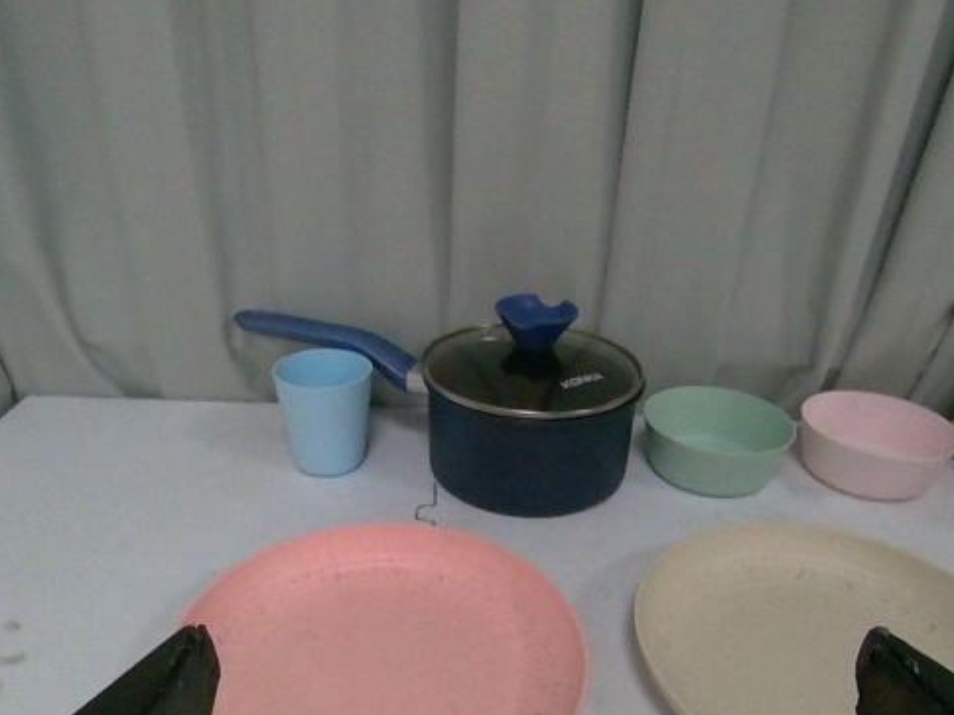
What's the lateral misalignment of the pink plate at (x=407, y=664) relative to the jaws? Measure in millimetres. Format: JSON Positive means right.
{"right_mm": -33}
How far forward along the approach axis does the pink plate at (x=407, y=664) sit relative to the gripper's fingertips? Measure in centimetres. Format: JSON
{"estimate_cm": 25.6}
